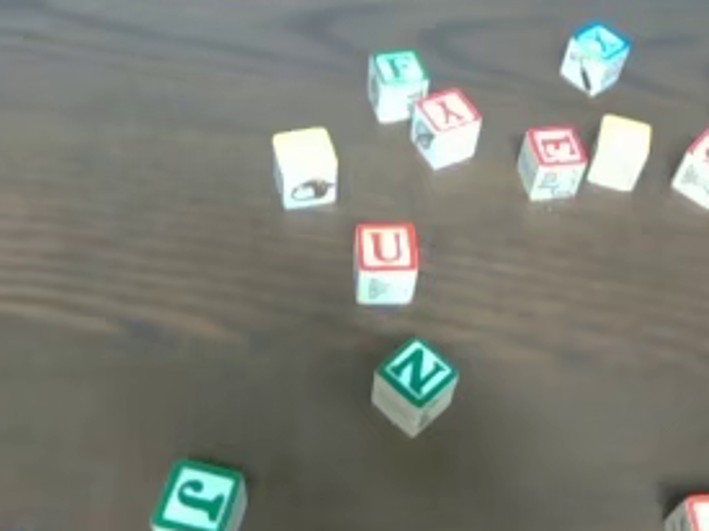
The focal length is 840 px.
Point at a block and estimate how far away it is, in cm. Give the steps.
Pixel: (197, 516)
Edge pixels: (161, 498), (242, 524)
Span in the image = √((242 - 161)² + (524 - 498)²) = 85 px
True span ≈ 3.5 cm
Depth = focal length × true span / span in the image = 840 × 3.5 / 85 = 34.6 cm
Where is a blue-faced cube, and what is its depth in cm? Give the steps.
Pixel: (599, 50)
Edge pixels: (580, 86), (609, 29)
Span in the image = √((609 - 580)² + (86 - 29)²) = 64 px
True span ≈ 4.2 cm
Depth = focal length × true span / span in the image = 840 × 4.2 / 64 = 55.1 cm
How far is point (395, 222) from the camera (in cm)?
48.0
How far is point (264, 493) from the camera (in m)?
0.38
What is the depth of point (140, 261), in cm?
44.3
